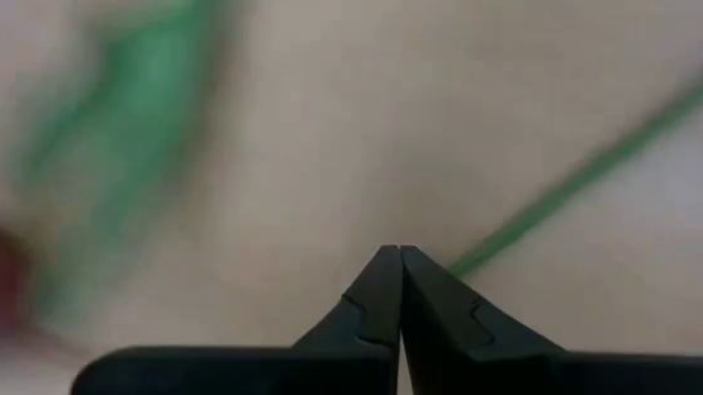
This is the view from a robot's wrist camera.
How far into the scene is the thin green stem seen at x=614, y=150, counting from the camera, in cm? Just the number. 10.1
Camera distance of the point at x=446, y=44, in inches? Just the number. 4.3
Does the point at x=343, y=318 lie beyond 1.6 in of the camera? Yep.
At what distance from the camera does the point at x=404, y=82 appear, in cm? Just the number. 11.0
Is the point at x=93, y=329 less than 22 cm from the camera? Yep.
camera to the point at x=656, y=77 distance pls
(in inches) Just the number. 3.9
